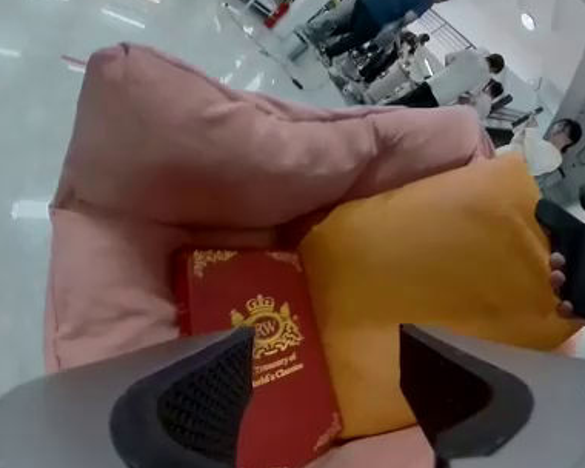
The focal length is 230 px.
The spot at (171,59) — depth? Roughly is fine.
about 7 inches
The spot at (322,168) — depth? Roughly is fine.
about 12 inches
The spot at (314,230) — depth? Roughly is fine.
about 14 inches
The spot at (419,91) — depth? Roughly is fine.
about 82 inches
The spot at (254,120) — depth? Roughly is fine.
about 9 inches
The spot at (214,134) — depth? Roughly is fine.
about 8 inches
